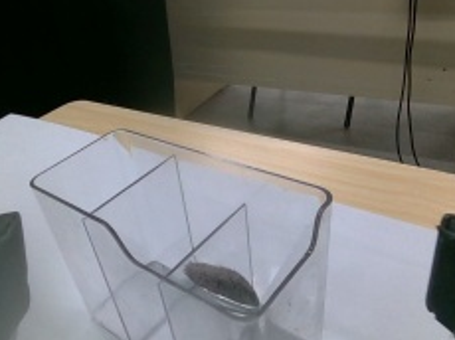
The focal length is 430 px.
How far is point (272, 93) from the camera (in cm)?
211.2
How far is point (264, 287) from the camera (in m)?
0.213
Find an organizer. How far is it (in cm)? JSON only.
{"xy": [192, 232], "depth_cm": 23.1}
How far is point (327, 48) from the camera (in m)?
1.355
